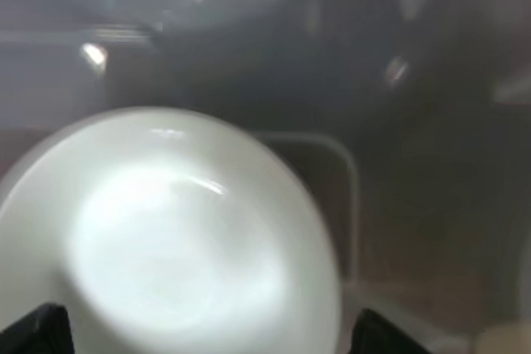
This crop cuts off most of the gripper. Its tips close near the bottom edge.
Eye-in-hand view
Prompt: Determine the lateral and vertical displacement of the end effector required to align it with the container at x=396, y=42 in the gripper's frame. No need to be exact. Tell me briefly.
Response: 10 cm right and 3 cm up, roughly.

